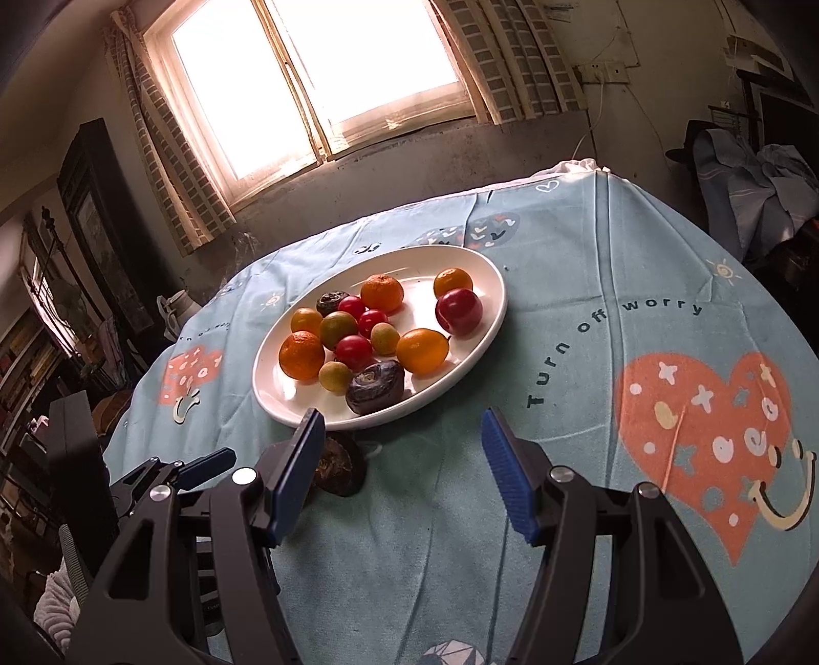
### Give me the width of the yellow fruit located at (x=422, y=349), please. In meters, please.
About 0.039 m, judging by the image.

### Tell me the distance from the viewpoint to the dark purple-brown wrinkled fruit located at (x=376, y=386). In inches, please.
Around 8.4 in.

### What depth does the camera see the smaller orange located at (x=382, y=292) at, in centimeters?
I'd estimate 31.2 cm.

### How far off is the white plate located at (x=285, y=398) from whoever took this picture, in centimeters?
The depth is 27.3 cm.

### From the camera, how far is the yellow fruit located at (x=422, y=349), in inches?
That's 8.9 in.

